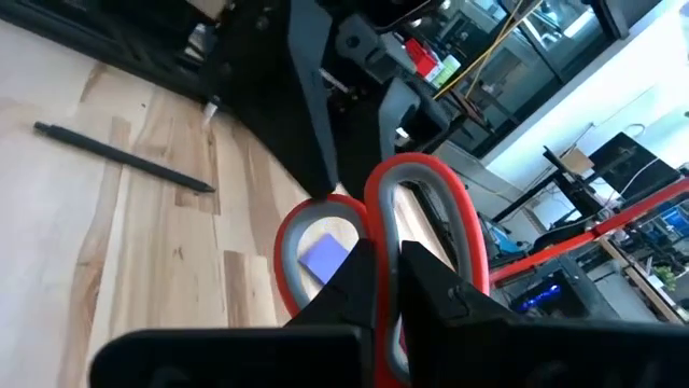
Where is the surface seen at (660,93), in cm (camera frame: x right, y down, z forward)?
(381.5, -124.1, 427.6)

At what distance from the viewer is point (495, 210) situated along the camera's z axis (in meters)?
4.261

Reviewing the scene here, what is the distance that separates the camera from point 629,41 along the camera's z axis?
164.62 inches

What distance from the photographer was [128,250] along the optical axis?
258 millimetres

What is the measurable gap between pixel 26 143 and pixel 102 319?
0.153 m

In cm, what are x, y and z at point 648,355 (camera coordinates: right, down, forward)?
(3.1, 1.7, 3.6)

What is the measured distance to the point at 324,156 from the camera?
0.127 metres

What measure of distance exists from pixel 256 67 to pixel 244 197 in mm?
256

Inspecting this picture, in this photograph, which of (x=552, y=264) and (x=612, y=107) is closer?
(x=552, y=264)

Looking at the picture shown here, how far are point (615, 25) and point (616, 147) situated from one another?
228.6 cm

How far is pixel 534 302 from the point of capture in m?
2.721

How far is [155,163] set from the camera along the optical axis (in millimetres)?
319

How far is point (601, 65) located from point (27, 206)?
5.592 m

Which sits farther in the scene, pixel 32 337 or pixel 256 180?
pixel 256 180

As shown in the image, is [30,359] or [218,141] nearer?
[30,359]

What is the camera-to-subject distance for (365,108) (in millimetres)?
155

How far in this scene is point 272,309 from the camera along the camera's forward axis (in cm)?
30.6

